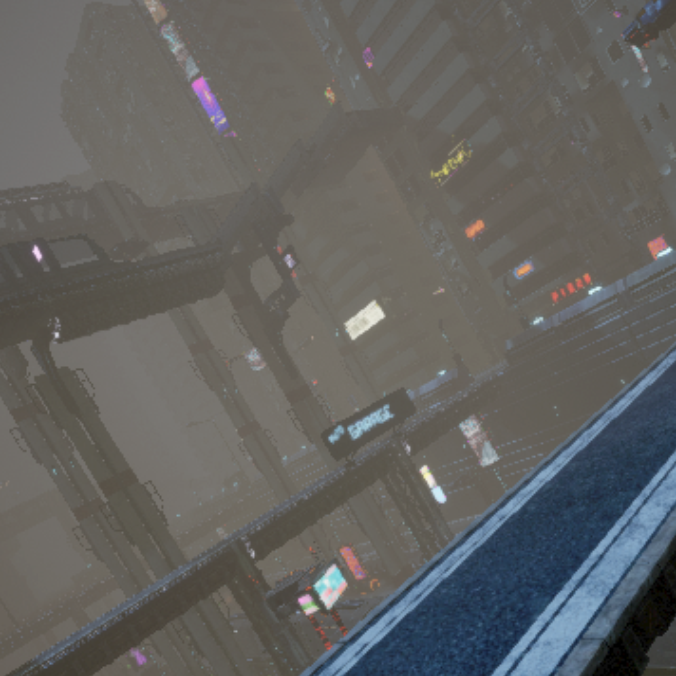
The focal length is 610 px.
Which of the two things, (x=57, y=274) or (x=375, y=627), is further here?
(x=57, y=274)

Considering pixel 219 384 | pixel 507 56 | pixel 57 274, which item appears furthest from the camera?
pixel 219 384

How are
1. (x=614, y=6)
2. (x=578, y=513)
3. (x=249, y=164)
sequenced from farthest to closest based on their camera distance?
(x=249, y=164)
(x=614, y=6)
(x=578, y=513)

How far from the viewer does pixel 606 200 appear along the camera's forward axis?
2099 inches

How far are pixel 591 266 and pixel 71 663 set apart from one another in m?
47.3

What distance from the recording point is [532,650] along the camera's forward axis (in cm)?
543

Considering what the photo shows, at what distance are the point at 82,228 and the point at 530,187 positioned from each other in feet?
135

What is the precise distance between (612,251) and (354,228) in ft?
111

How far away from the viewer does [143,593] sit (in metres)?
33.3

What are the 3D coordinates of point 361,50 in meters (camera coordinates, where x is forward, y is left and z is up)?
(67.49, -3.18, 28.87)

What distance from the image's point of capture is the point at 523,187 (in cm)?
5438

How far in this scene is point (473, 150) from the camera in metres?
57.2

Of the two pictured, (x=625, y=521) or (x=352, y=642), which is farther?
(x=352, y=642)

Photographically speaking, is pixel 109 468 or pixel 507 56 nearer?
pixel 109 468

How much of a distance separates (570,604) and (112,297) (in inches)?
1614

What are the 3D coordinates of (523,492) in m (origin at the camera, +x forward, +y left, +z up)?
(10.99, -3.57, -2.98)

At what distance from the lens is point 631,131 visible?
174ft

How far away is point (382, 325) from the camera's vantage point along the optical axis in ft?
259

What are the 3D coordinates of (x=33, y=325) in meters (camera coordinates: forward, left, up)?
(41.34, 18.06, 0.32)

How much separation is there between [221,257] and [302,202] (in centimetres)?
3585

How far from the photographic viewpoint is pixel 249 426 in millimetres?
60743

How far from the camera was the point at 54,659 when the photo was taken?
2874 cm

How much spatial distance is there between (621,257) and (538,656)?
51.3 metres
